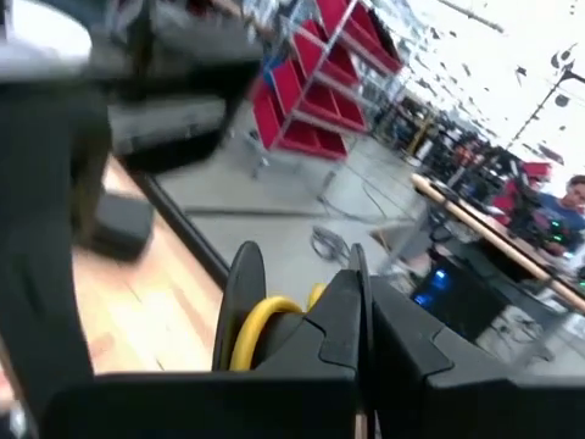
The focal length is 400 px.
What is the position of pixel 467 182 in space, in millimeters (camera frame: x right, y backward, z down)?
(1191, -2595, -253)

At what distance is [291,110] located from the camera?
2.989 m

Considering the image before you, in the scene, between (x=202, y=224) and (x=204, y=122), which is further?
(x=202, y=224)

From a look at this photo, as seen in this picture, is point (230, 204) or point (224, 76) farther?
point (230, 204)

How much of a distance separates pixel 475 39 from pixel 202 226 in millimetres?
3778

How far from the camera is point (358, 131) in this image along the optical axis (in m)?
3.710

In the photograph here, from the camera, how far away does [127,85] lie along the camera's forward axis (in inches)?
4.35

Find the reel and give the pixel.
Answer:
(245, 306)

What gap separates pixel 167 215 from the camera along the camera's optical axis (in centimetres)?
55.9

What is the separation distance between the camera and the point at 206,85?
0.126 meters

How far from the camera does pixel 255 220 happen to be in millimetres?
2521

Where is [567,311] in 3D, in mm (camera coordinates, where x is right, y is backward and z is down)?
(1555, -2098, 521)

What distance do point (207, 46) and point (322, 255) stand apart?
8.238 ft

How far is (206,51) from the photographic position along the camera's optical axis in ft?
0.353

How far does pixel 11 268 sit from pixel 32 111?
0.096 ft

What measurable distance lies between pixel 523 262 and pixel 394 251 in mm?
984

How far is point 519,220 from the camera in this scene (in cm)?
250.5

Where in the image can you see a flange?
(352, 261)

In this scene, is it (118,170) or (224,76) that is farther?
(118,170)
